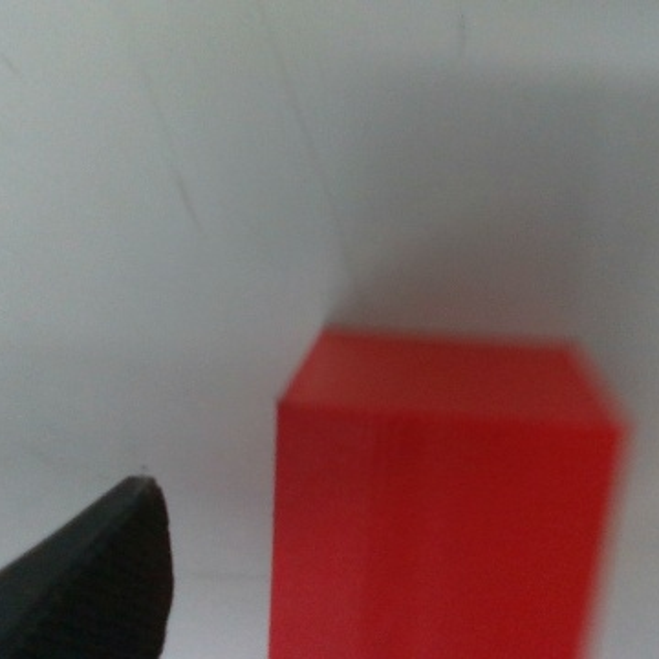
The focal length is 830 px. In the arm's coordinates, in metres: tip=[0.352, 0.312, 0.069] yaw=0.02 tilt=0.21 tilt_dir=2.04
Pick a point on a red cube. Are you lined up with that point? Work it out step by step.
Red cube: at (440, 493)
Where the gripper would land: (423, 508)
Gap right in the picture ≈ 0.002 m
Gap up in the picture ≈ 0.003 m
Picture right, in the arm's axes = (cos(yaw), sin(yaw)) = (cos(0.02), sin(0.02)) = (1.000, 0.020)
Picture up, in the arm's axes = (-sin(yaw), cos(yaw)) = (-0.020, 1.000)
Move = gap right × picture right + gap up × picture up = 0.002 × (1.000, 0.020) + 0.003 × (-0.020, 1.000) = (0.002, 0.003) m
Target = tip + move = (0.352, 0.312) + (0.002, 0.003) = (0.354, 0.315) m
Distance to move = √(0.002² + 0.003²) = 0.004 m
Lined up (within 0.02 m)? 0.004 < 0.02, so yes
